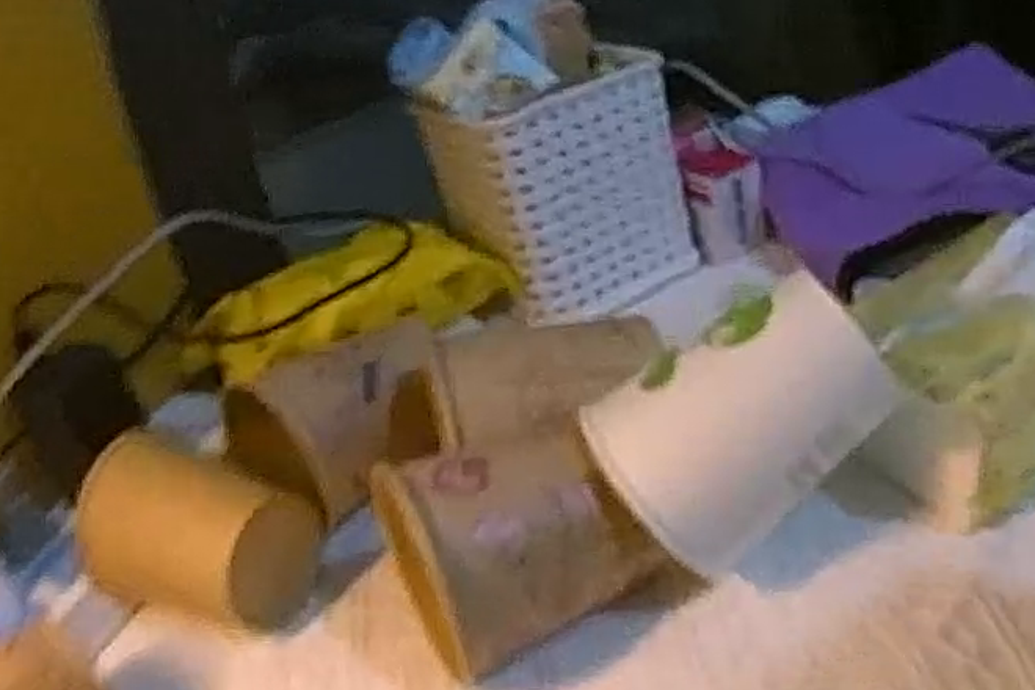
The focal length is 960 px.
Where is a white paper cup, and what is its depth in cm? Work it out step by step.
Position in the image: (728, 430)
Edges: (632, 510), (853, 322)
Size in pixels = √((853 − 632)² + (510 − 322)²) = 290 px
Physical size ≈ 8.3 cm
Distance = focal length × physical size ÷ size in pixels = 960 × 8.3 ÷ 290 = 27.5 cm
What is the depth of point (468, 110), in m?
0.41
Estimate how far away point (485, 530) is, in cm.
26.3
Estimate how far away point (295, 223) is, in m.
0.43
